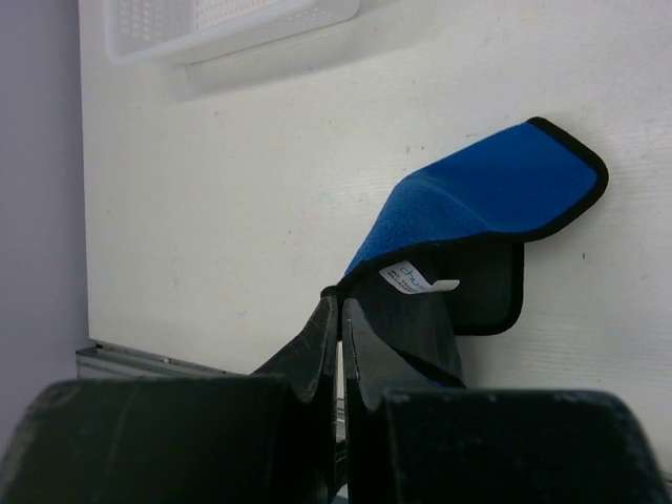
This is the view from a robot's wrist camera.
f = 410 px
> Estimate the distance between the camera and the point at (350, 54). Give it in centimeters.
That's 43.9 centimetres.
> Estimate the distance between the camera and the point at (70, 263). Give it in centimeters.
That's 75.7 centimetres.
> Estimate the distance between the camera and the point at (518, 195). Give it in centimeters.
That's 30.6 centimetres.
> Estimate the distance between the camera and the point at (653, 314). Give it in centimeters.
That's 30.8 centimetres.
